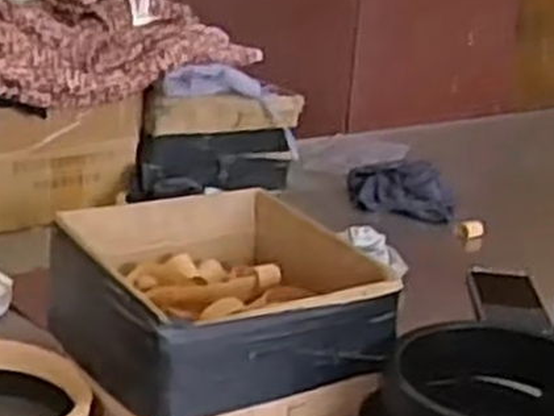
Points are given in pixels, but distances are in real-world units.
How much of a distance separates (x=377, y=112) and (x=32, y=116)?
0.830 m

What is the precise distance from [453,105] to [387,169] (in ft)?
1.760

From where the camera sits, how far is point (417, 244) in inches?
52.92

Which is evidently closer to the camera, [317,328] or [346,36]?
[317,328]

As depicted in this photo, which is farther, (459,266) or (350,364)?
(459,266)

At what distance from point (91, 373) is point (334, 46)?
104.8 cm

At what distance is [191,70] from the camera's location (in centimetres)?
132.2

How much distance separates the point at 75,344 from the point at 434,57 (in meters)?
1.218

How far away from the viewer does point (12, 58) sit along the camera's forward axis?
3.802 ft

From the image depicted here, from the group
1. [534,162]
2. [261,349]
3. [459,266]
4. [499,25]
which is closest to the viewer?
[261,349]

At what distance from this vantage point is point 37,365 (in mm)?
882

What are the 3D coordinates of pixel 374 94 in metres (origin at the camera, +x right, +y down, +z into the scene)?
(0.180, -0.211, 1.872)

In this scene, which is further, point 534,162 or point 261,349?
point 534,162

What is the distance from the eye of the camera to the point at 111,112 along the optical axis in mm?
1327

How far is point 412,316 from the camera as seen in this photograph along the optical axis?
122.7 cm

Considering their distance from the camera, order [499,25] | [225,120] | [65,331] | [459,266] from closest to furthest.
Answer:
[65,331] → [459,266] → [225,120] → [499,25]

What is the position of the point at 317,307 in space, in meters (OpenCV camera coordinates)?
(0.034, 0.082, 0.855)

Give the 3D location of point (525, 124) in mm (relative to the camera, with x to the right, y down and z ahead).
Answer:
(427, -143, 1728)

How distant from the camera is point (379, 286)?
85.6cm

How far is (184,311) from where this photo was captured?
0.929 m

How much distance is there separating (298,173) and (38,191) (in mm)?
405

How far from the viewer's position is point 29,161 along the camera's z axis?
126.7 centimetres

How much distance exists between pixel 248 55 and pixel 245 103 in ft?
0.219
